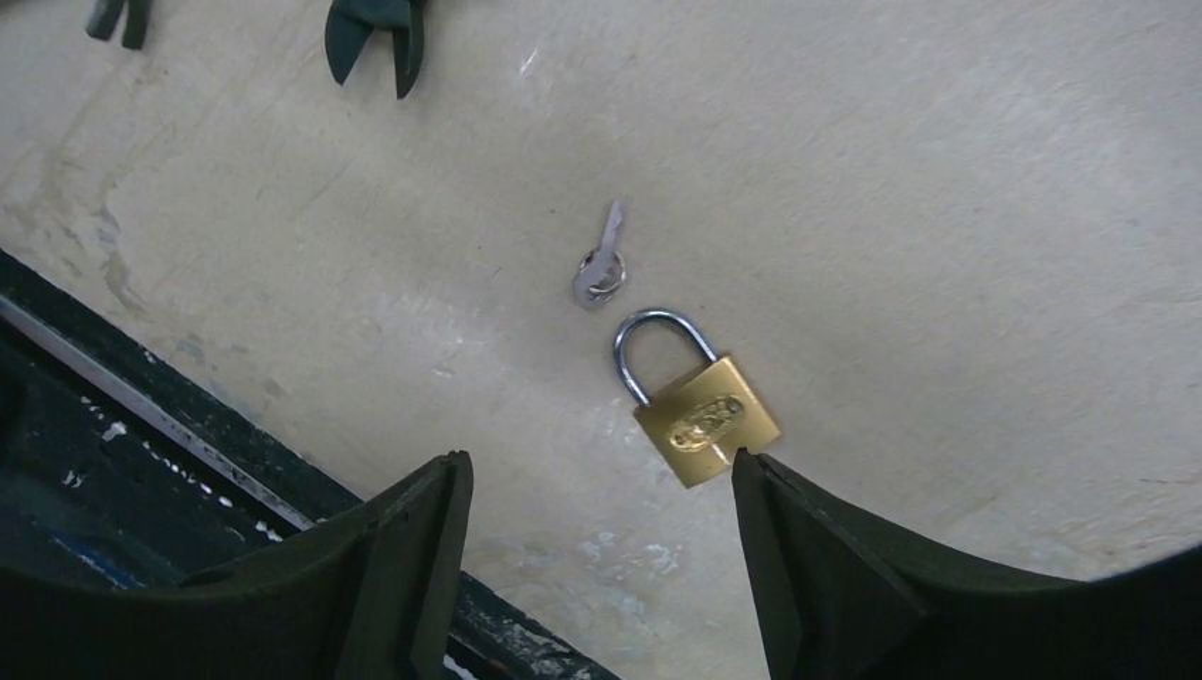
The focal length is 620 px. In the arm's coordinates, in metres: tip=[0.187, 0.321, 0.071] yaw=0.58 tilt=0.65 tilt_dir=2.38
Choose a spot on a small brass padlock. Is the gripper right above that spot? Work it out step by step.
Small brass padlock: at (703, 418)
Where the gripper would land: (636, 394)
Offset right in the picture ≈ 0.022 m
Offset up in the picture ≈ -0.004 m
Picture right, in the arm's axes = (cos(yaw), sin(yaw)) = (cos(0.58), sin(0.58)) = (0.836, 0.548)
Picture up, in the arm's axes = (-sin(yaw), cos(yaw)) = (-0.548, 0.836)
Move = offset right * picture right + offset up * picture up = 0.022 * (0.836, 0.548) + (-0.004) * (-0.548, 0.836) = (0.021, 0.009) m
Goal = tip + move = (0.187, 0.321) + (0.021, 0.009) = (0.208, 0.330) m
Distance to move = sqrt(0.021^2 + 0.009^2) = 0.023 m
Lined up (within 0.02 m)? 0.023 >= 0.02, so no
